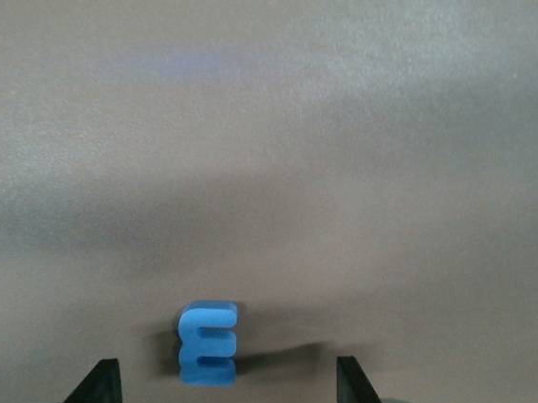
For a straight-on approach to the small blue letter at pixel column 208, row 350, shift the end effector 1 cm left and 1 cm up.
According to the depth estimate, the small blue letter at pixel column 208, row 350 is 15 cm from the camera.
